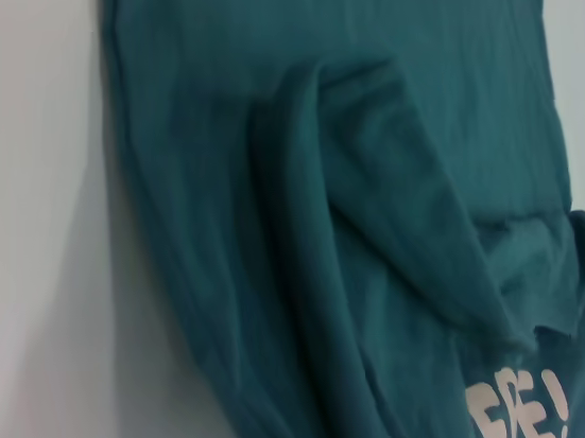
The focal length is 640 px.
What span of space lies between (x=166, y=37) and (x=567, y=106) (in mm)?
575

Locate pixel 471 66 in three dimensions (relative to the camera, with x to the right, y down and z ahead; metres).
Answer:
(0.127, -0.109, 0.464)

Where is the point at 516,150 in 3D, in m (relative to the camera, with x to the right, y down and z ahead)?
(0.175, -0.054, 0.510)

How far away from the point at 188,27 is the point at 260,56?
0.129 feet

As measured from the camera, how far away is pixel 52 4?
7.35 inches

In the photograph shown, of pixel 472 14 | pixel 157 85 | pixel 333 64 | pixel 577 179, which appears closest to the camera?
pixel 157 85

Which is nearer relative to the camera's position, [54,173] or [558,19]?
[54,173]

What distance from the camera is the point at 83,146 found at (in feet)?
0.630

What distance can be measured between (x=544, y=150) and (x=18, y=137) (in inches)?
18.85

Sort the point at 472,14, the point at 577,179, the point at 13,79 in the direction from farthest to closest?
the point at 577,179 → the point at 472,14 → the point at 13,79

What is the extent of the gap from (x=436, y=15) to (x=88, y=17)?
0.284 metres

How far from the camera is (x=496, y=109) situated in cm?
49.1

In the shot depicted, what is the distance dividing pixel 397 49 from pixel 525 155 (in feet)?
0.667

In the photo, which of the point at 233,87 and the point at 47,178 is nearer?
the point at 47,178

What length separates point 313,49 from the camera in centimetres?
29.7

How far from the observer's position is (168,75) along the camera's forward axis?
222 mm

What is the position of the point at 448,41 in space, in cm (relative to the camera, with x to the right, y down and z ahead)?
(10.4, -11.9, 43.6)

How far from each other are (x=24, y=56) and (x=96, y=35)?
0.027 meters

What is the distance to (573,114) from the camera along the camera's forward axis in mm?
710

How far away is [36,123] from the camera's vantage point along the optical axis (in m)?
0.180

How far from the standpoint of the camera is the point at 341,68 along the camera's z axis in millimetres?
313

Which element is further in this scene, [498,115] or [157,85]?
[498,115]

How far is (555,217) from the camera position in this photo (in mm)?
539
